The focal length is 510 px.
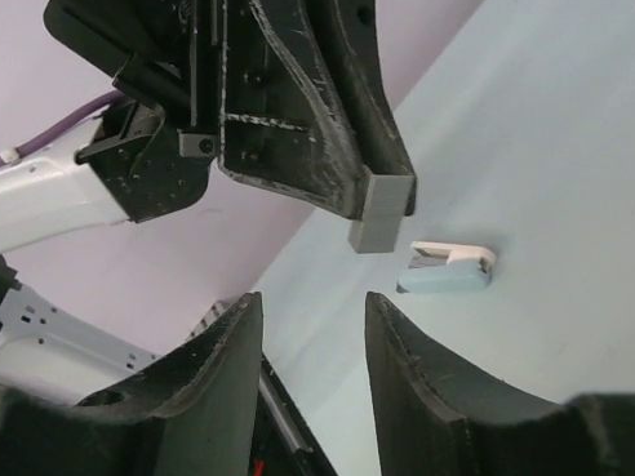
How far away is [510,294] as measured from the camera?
19.46 inches

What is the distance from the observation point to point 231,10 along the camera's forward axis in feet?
0.65

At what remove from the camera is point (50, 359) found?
0.44 meters

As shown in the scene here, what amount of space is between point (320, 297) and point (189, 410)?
64.3 centimetres

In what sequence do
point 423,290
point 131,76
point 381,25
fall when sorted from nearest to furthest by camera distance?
point 131,76 → point 423,290 → point 381,25

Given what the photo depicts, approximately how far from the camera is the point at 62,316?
0.46m

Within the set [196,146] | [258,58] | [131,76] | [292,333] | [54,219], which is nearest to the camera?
[258,58]

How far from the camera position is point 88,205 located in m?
0.33

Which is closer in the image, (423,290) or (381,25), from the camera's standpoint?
(423,290)

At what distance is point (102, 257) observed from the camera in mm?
749

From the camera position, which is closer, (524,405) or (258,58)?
(524,405)

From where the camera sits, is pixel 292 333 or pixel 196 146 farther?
pixel 292 333

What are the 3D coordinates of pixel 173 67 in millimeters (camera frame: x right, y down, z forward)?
(-80, -94, 280)

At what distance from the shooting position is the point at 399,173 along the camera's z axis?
167 millimetres

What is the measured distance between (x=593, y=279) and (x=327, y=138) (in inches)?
14.39

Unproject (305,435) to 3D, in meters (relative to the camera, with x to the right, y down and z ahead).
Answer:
(-0.014, 0.229, 0.582)

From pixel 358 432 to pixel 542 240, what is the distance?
275mm

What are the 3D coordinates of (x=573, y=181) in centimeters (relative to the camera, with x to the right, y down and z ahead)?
(26.3, -5.8, 51.7)

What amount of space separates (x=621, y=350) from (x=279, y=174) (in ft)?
1.11

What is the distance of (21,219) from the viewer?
0.33 metres

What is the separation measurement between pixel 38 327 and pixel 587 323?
47.2 centimetres

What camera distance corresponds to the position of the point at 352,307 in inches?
25.47

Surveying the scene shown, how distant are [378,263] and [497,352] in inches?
8.72
